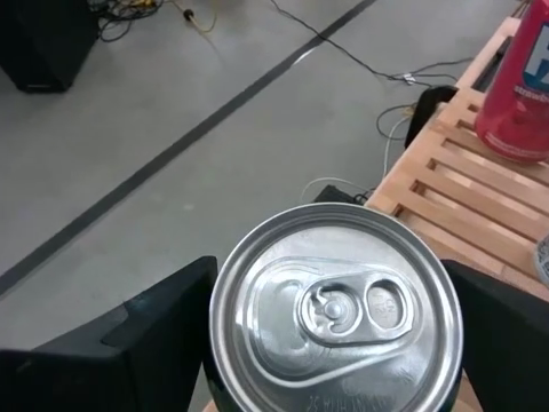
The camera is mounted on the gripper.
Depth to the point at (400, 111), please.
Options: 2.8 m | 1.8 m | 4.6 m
1.8 m
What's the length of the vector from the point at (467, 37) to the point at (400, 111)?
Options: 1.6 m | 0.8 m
0.8 m
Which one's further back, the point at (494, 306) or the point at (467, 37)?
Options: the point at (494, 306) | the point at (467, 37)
the point at (467, 37)
